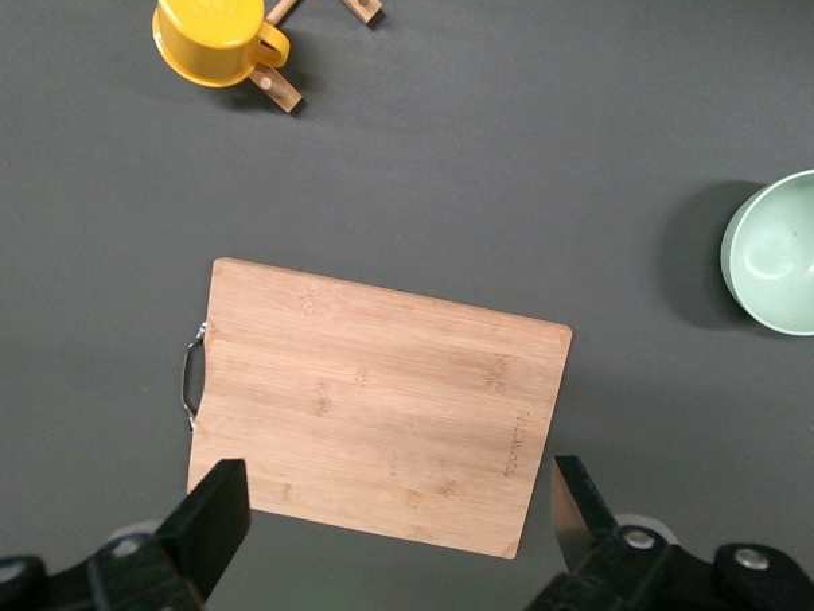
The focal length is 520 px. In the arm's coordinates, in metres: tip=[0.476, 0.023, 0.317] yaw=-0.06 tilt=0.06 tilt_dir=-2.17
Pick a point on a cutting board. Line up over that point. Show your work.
Cutting board: pixel (384, 412)
Spot straight below the gripper: (434, 312)
Gap right in the image ≈ -0.050 m
Gap up in the image ≈ -0.096 m
Image right, in the arm's axes = (cos(yaw), sin(yaw)) = (cos(-0.06), sin(-0.06)) = (0.998, -0.060)
Image up, in the arm's axes = (-sin(yaw), cos(yaw)) = (0.060, 0.998)
Move = gap right × image right + gap up × image up = -0.050 × (0.998, -0.060) + (-0.096) × (0.060, 0.998) = (-0.056, -0.093) m
Goal = tip + move = (0.476, 0.023) + (-0.056, -0.093) = (0.420, -0.070) m
Length of the move = √((-0.056)² + (-0.093)²) = 0.109 m
Lined up to begin with (within 0.02 m)? 0.109 ≥ 0.02, so no
